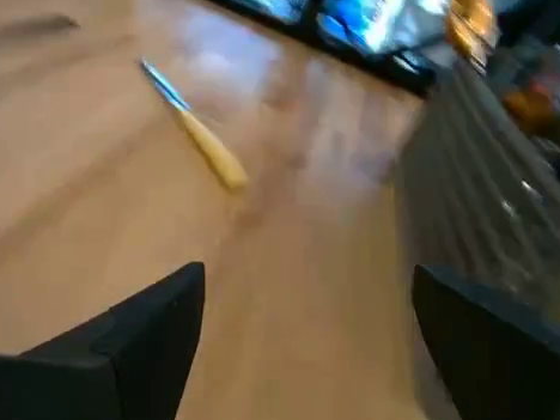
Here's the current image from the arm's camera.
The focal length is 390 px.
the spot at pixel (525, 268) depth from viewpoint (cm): 22.1
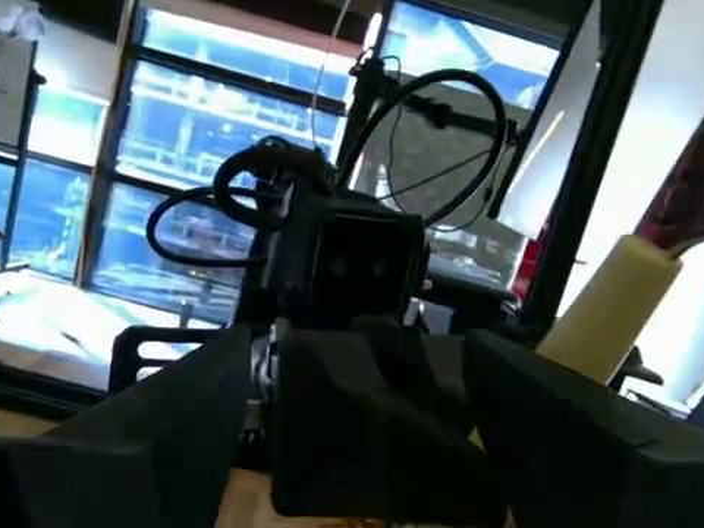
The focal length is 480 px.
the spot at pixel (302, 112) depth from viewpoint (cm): 313.8
